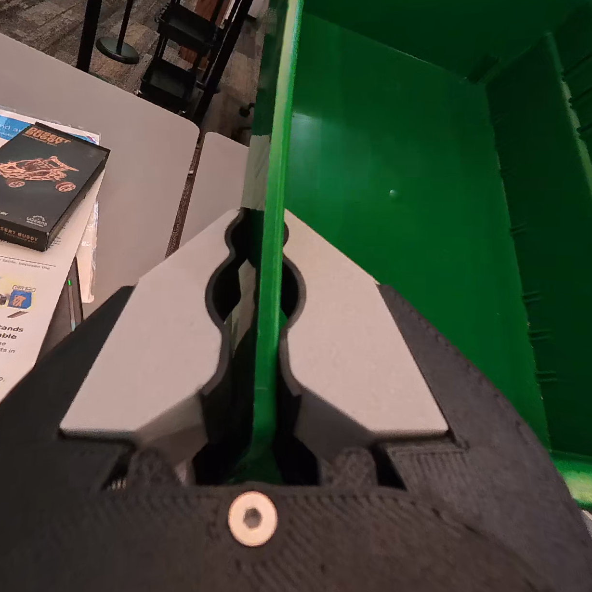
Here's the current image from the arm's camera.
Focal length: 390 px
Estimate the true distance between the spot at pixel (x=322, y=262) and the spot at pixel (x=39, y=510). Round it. I get 0.08 m.
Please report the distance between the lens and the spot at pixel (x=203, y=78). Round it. About 2.30 m.
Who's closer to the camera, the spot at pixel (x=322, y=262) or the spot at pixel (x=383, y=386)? The spot at pixel (x=383, y=386).
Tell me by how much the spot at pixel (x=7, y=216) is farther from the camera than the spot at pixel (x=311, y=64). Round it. Something like 0.07 m.
